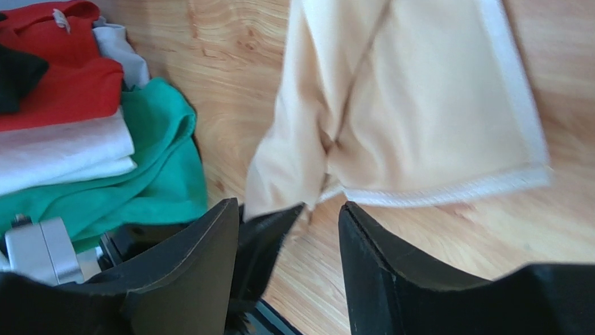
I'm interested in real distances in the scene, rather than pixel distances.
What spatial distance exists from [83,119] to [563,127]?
37.6 centimetres

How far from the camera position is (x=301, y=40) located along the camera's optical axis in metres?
0.22

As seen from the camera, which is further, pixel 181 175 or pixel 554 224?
pixel 181 175

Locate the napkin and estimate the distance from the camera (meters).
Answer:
(416, 90), 0.198 meters

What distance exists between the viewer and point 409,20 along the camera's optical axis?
188 mm

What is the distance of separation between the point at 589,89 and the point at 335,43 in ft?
0.39

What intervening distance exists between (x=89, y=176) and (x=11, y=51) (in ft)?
0.42

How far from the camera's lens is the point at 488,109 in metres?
0.17

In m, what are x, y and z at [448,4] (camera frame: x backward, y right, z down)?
(-0.172, 0.071, -0.076)

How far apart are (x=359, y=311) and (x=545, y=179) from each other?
0.382 ft

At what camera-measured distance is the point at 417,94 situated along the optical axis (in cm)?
19.8

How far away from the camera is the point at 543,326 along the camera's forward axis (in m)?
0.03

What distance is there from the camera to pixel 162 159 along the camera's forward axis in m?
0.40

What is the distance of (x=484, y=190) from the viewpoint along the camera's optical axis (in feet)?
0.61

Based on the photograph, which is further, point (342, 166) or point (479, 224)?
point (342, 166)

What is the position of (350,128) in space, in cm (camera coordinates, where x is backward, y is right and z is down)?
(-23.7, 3.4, -2.5)

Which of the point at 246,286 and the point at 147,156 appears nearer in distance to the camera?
the point at 246,286

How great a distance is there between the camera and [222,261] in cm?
11.6
